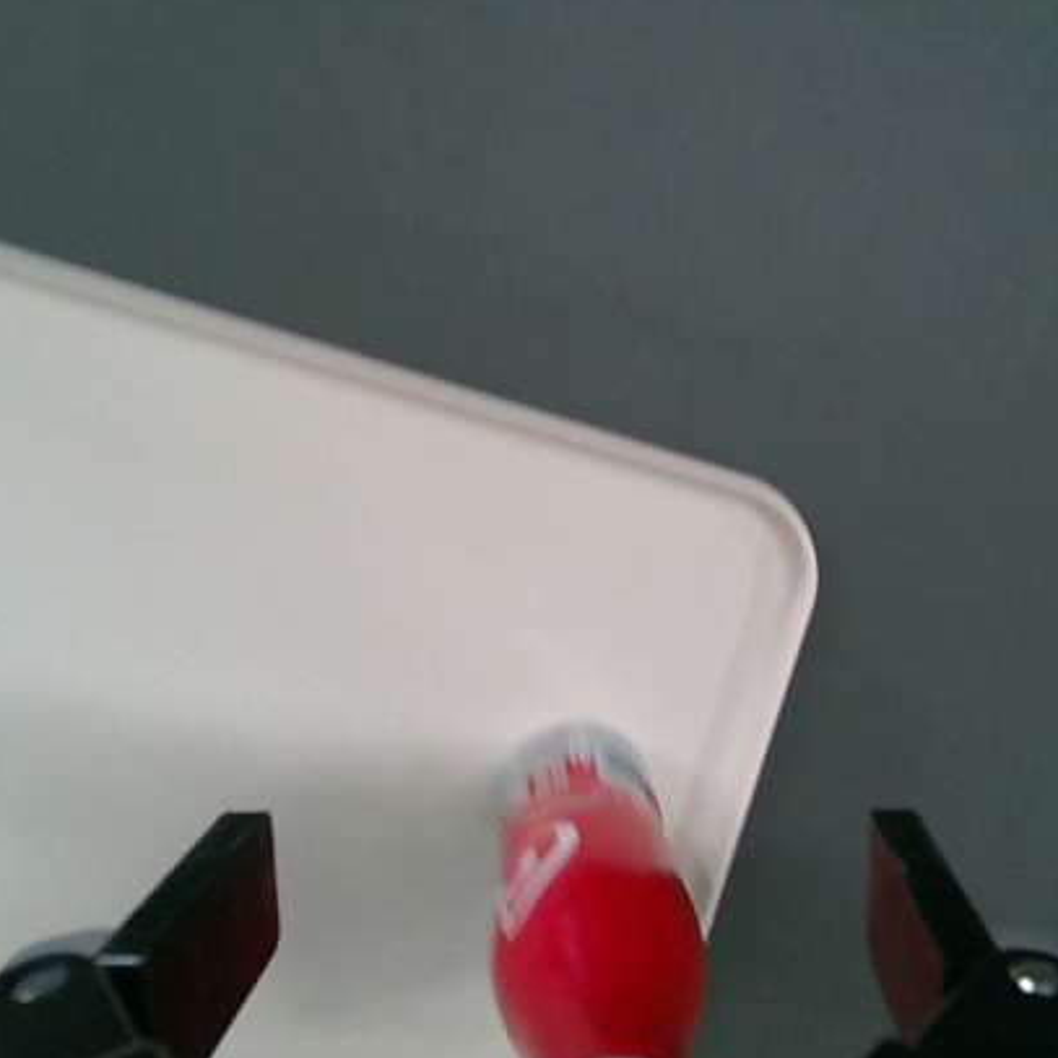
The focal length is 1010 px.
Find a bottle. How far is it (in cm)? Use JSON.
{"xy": [596, 937], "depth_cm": 22.3}
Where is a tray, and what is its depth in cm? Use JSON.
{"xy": [170, 640], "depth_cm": 31.5}
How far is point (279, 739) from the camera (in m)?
0.321
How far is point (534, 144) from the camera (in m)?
0.320
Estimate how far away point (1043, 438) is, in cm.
35.3
